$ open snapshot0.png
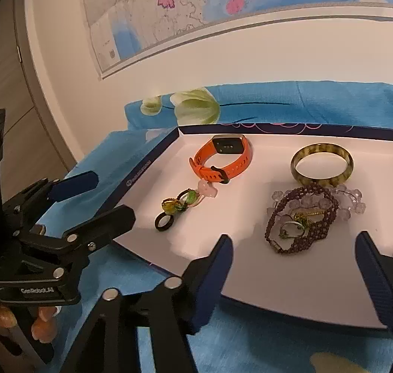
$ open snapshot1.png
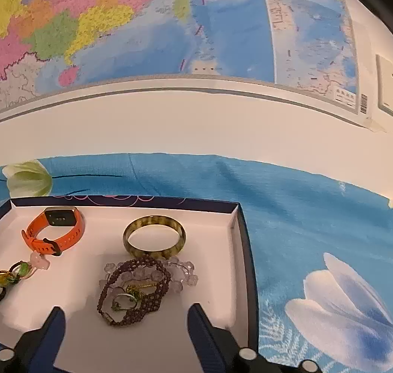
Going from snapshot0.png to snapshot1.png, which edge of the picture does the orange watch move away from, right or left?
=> right
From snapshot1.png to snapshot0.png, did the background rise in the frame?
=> yes
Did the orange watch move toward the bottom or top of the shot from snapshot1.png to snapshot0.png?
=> top
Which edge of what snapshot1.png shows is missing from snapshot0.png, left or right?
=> right
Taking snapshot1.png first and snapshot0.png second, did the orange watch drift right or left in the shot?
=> right
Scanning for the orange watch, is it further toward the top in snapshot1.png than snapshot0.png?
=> no
